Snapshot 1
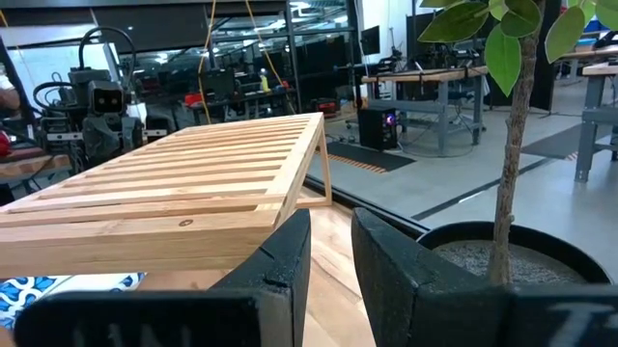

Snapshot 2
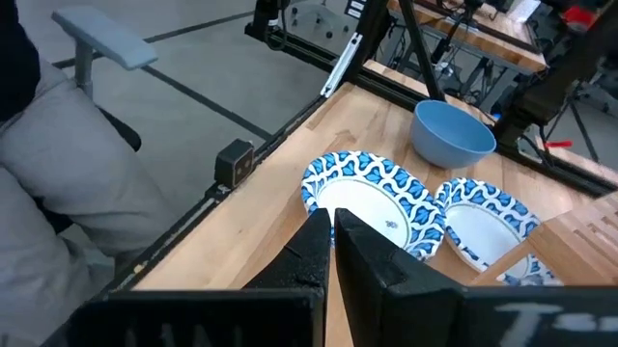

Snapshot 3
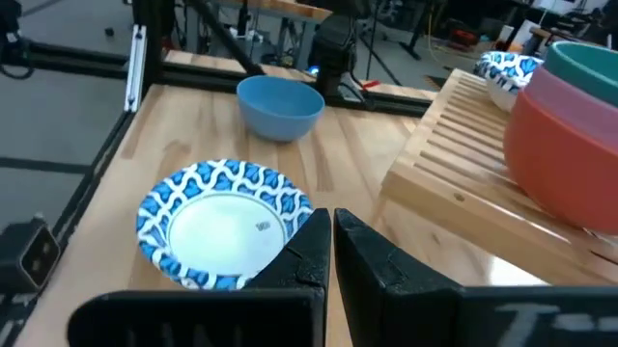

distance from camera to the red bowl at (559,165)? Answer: 0.200m
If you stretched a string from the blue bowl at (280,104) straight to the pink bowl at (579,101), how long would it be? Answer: 0.464m
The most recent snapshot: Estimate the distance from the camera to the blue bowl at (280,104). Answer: 0.589m
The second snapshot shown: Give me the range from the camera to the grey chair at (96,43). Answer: 0.709m
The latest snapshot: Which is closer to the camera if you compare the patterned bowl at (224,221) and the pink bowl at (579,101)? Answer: the pink bowl
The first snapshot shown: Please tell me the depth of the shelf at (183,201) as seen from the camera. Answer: 0.216m
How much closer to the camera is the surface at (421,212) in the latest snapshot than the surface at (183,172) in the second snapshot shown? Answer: 1.323m
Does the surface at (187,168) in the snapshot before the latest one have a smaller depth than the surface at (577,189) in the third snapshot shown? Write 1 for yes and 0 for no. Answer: 0
